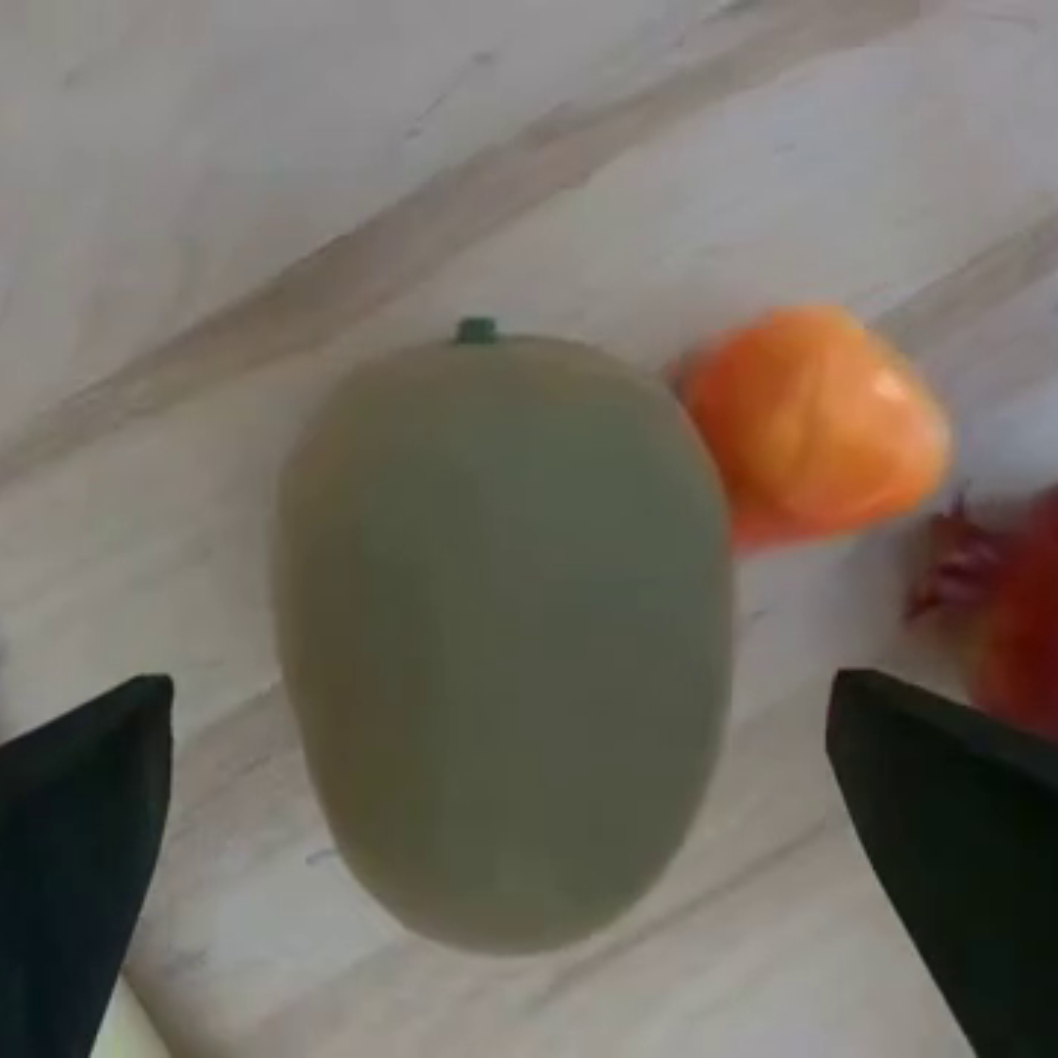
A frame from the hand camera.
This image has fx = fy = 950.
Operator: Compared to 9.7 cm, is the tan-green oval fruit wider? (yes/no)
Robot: no
